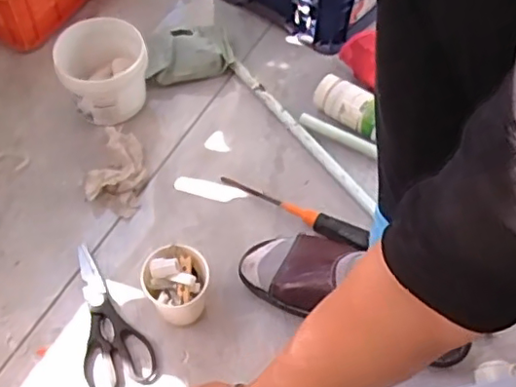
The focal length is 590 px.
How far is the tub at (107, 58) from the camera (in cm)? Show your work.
Edges: (102, 17), (103, 126)
Actual size ≈ 15.7 cm
Size in the image = √((103 - 102)² + (126 - 17)²) = 109 px
Depth = focal length × actual size / size in the image = 590 × 15.7 / 109 = 85.0 cm
